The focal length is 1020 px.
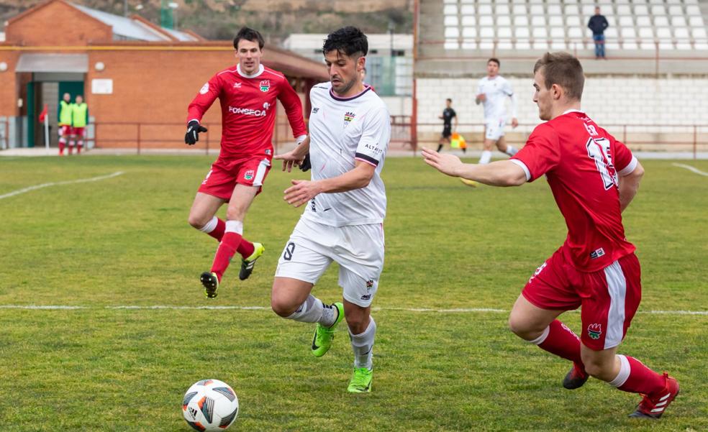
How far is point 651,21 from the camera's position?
45062 millimetres

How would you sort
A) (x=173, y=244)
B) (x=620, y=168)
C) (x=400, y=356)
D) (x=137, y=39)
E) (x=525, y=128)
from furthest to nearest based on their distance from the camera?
(x=137, y=39) > (x=525, y=128) > (x=173, y=244) > (x=400, y=356) > (x=620, y=168)

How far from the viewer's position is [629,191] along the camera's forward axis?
17.0 feet

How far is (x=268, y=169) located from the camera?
30.9ft

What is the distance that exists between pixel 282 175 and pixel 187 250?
43.6ft

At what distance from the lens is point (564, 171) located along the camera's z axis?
188 inches

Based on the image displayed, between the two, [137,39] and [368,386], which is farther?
[137,39]

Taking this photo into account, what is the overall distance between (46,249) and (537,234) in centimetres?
626

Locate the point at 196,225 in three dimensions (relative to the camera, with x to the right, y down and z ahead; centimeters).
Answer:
(-143, 8, 923)

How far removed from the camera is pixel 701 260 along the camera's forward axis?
11.3 metres

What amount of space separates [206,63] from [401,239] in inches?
1116

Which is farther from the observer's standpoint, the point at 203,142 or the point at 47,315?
the point at 203,142

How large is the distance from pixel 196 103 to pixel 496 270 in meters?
3.62

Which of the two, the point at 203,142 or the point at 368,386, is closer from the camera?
the point at 368,386

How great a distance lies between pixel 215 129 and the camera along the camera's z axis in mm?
38562

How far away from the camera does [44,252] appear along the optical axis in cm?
1159

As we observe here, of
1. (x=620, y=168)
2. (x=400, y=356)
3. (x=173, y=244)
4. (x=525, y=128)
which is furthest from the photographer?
(x=525, y=128)

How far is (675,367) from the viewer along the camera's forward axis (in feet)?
20.6

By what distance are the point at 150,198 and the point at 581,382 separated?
543 inches

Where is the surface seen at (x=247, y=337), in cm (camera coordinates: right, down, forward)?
(-75, 85, 710)

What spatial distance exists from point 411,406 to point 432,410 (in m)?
0.13

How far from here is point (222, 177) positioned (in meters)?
9.23

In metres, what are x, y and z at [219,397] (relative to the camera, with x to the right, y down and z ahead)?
(-0.65, 0.88, 4.92)
